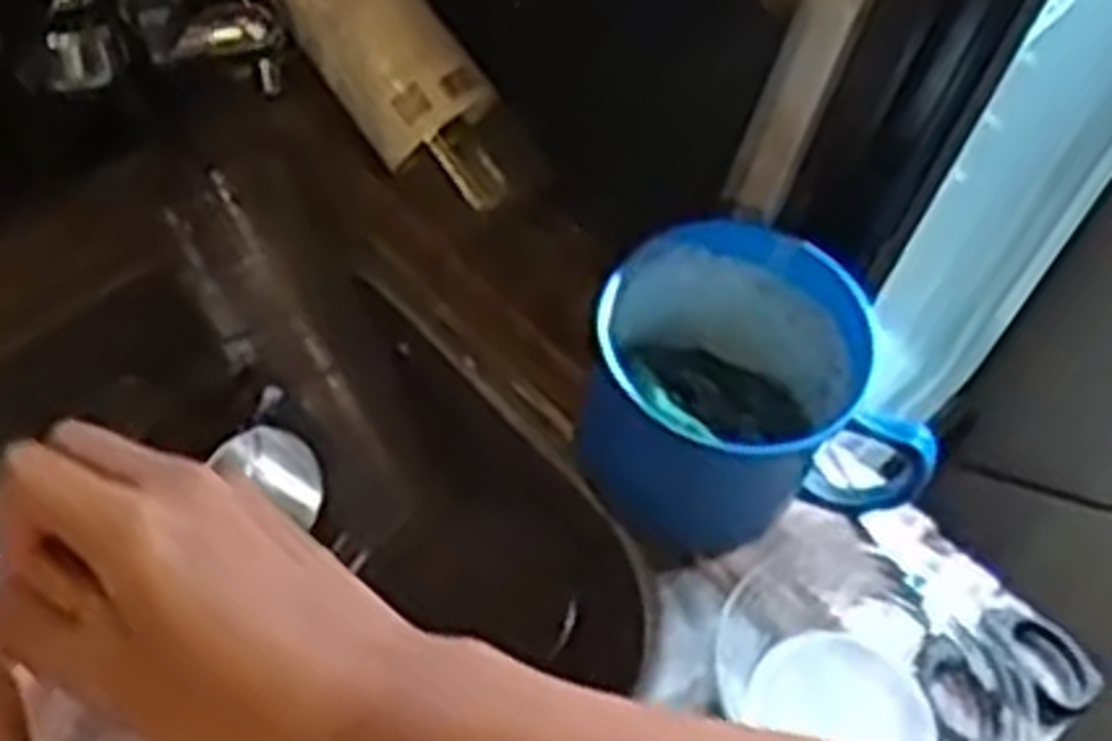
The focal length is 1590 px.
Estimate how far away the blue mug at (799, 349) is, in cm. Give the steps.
Edges: (575, 443), (937, 443)
True size ≈ 15.9 cm
Size in pixels = 937 − 575 = 362 px
Depth = focal length × true size ÷ size in pixels = 1590 × 15.9 ÷ 362 = 69.8 cm
